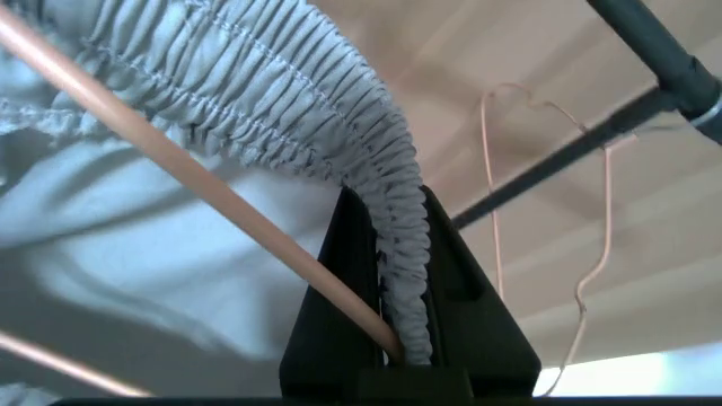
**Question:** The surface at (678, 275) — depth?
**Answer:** 0.707 meters

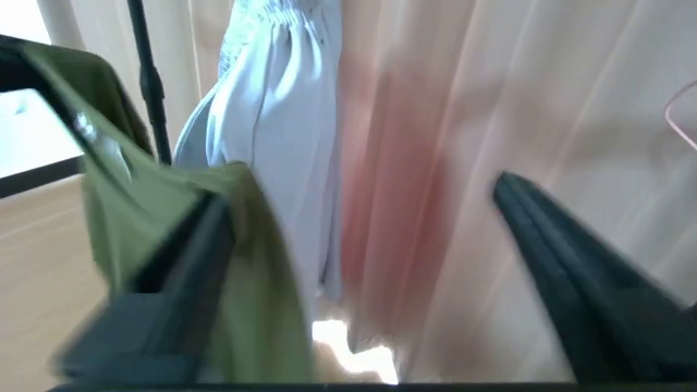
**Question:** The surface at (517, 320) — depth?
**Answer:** 0.628 meters

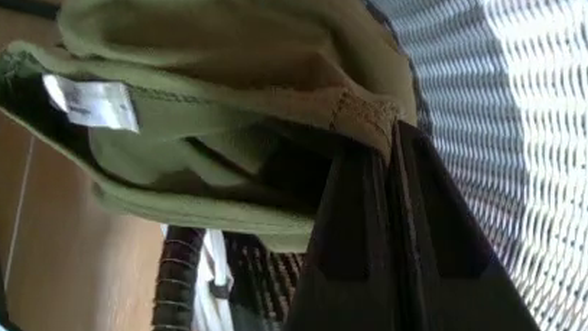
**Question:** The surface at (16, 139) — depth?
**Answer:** 0.577 meters

